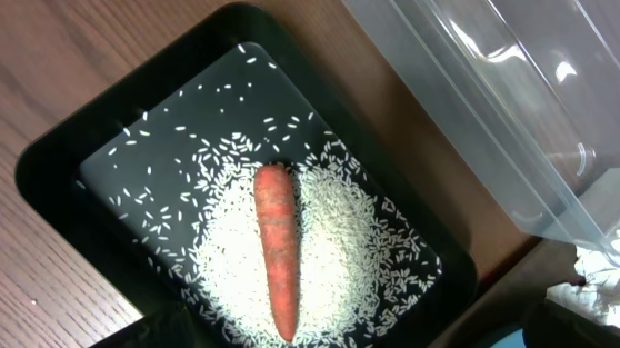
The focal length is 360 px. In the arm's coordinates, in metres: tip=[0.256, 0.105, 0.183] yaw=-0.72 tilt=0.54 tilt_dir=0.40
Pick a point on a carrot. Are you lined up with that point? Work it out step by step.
Carrot: at (272, 185)
Where the gripper would land: (294, 244)
Error right in the picture ~ -0.016 m
Error up in the picture ~ 0.043 m
Picture right, in the arm's axes = (cos(yaw), sin(yaw)) = (cos(-0.72), sin(-0.72)) = (0.752, -0.659)
Picture up, in the arm's axes = (-sin(yaw), cos(yaw)) = (0.659, 0.752)
Move = error right * picture right + error up * picture up = -0.016 * (0.752, -0.659) + 0.043 * (0.659, 0.752) = (0.016, 0.043) m
Goal = tip + move = (0.256, 0.105) + (0.016, 0.043) = (0.272, 0.148) m
Length of the move = sqrt(0.016**2 + 0.043**2) = 0.046 m
Lined up (within 0.02 m)? 0.046 >= 0.02, so no
